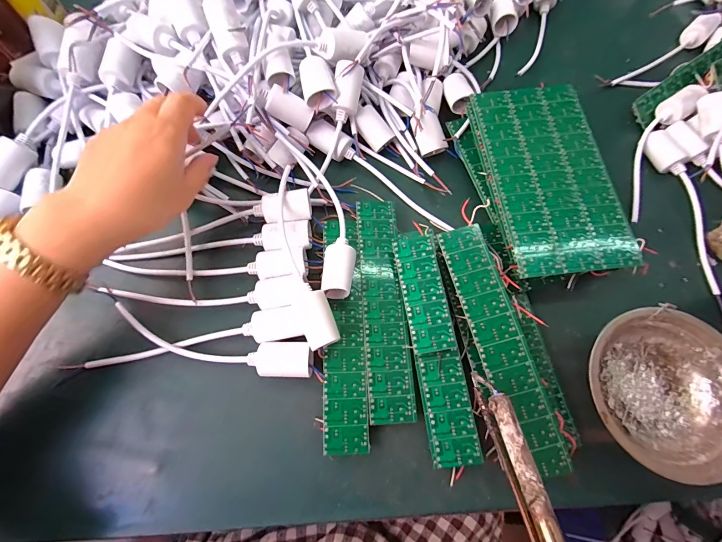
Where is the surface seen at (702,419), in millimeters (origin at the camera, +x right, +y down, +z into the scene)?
(285, 124, 296)

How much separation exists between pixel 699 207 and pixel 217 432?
1.704 ft

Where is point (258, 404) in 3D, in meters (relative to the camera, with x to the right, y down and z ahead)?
(-0.087, 0.114, 0.302)

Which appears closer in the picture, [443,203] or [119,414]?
[119,414]

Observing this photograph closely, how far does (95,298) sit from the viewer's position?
12.44 inches

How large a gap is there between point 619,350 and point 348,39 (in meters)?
0.392

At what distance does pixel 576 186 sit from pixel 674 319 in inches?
5.57

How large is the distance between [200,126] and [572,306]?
0.403 meters

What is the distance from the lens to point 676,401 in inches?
12.30

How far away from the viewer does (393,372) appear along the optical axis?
300 millimetres

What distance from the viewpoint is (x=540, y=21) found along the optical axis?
477 millimetres

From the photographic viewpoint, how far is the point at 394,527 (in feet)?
1.220

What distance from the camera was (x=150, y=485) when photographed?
0.277 metres

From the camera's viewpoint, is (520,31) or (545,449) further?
(520,31)

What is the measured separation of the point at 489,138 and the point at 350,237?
0.559ft

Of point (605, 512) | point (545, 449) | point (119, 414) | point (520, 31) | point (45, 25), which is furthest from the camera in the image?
point (605, 512)

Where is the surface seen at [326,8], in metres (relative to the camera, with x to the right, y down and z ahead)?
(-0.037, -0.280, 0.379)

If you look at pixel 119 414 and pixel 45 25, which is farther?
pixel 45 25

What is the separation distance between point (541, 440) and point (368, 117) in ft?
1.095

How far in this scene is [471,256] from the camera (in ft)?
1.004

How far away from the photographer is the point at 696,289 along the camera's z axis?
357mm

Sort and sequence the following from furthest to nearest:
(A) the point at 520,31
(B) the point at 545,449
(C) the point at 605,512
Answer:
(C) the point at 605,512 → (A) the point at 520,31 → (B) the point at 545,449

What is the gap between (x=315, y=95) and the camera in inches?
13.35
